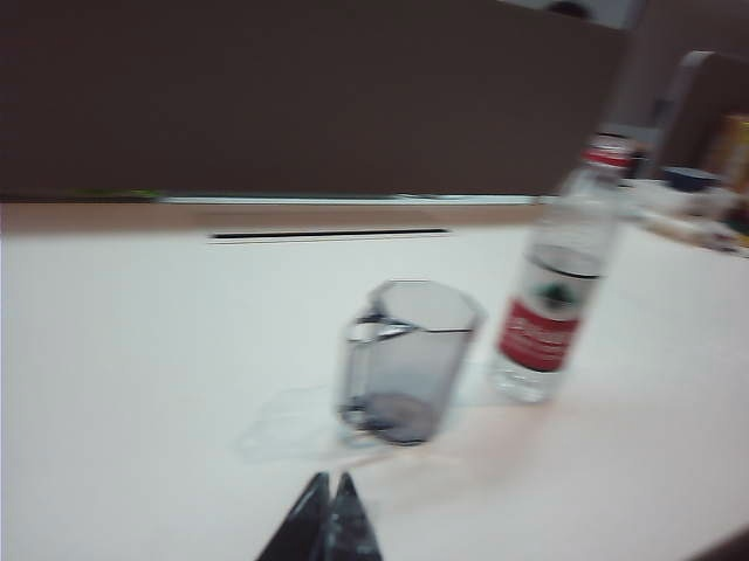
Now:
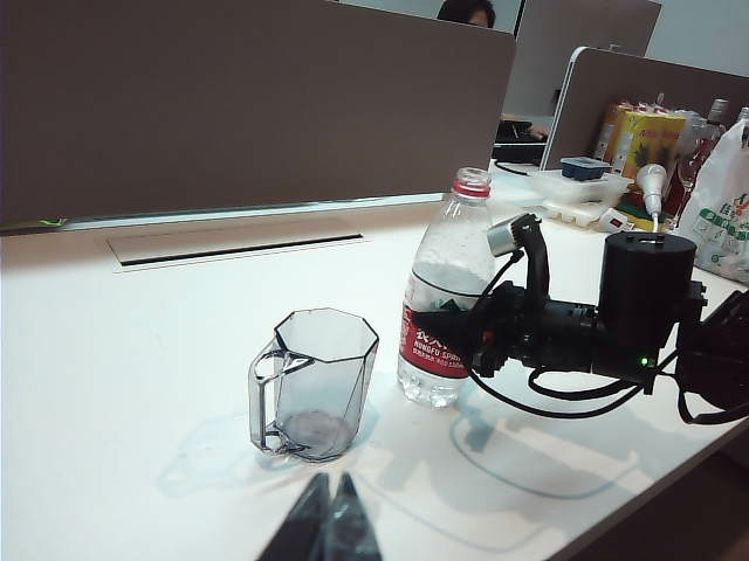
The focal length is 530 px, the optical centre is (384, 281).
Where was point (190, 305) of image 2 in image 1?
[275, 280]
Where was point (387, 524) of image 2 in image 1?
[474, 518]
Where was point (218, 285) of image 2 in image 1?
[303, 265]
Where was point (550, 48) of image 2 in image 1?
[655, 55]
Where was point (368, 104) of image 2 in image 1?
[463, 97]
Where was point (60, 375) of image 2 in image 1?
[150, 332]
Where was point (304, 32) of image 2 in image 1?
[407, 19]
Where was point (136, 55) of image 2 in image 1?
[244, 35]
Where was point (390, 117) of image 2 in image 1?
[484, 112]
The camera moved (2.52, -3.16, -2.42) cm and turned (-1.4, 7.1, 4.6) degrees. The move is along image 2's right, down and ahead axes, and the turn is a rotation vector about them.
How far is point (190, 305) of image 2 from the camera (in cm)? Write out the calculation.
Match in image 1: (275, 280)
Lens distortion: small
Without the rotation = (275, 280) rotated by (1.4, -7.1, -4.6) degrees = (204, 279)
Disparity in y = 279 - 305 = -26 px
Pixels from centre = 279 - 281 = -2 px
Depth = (focal length * move down - pixels from centre * move ahead) / disparity = (530 * (-3.16) - (-2) * (-2.42)) / (-26) = (-1674.8 - 4.84) / (-26) = -1679.64 / (-26) = 64.6 cm
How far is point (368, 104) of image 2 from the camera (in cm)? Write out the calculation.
Match in image 1: (463, 97)
Lens distortion: small
Without the rotation = (463, 97) rotated by (1.4, -7.1, -4.6) degrees = (382, 81)
Disparity in y = 81 - 104 = -23 px
Pixels from centre = 81 - 281 = -200 px
Depth = (focal length * move down - pixels from centre * move ahead) / disparity = (530 * (-3.16) - (-200) * (-2.42)) / (-23) = (-1674.8 - 484) / (-23) = -2158.8 / (-23) = 93.9 cm
